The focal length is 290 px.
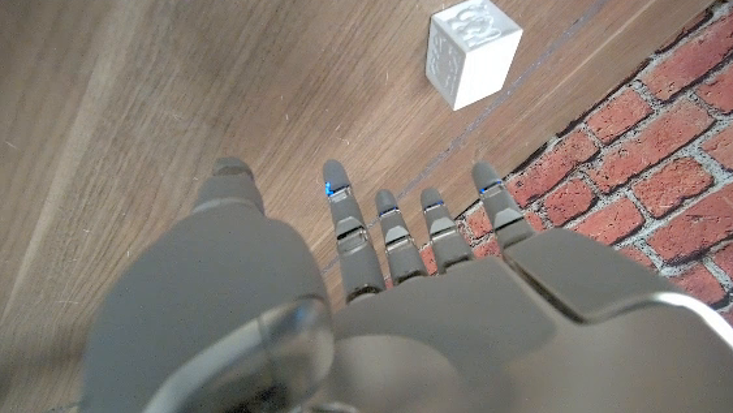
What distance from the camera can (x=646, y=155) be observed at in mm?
489

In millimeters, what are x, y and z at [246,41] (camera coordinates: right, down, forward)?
(-77, -98, 193)

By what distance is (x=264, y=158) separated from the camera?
275mm

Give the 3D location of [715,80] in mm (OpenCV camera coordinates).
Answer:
(569, -189, 451)

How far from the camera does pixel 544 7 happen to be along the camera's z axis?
0.291m

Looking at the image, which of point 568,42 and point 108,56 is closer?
point 108,56

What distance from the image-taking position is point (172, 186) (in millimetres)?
252

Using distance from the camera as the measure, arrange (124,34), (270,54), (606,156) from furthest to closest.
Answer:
1. (606,156)
2. (270,54)
3. (124,34)

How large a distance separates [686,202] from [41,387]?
3.211 ft

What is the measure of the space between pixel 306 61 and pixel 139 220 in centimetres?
19.4

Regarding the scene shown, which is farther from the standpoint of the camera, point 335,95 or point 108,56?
point 335,95

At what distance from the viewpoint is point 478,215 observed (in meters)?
0.642

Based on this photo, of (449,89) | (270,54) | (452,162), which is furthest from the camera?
(452,162)

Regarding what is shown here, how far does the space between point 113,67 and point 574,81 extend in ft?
1.786

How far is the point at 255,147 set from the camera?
0.261m

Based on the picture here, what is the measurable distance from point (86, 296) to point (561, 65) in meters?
0.615

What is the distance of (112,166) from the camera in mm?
216

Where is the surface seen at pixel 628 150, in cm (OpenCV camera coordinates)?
(47.3, -9.3, 50.4)

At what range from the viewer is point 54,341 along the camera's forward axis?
1.103 feet

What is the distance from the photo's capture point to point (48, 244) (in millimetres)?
241

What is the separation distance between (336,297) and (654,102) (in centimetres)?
71.7

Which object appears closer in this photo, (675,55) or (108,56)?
(108,56)

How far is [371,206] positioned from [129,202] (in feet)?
0.916
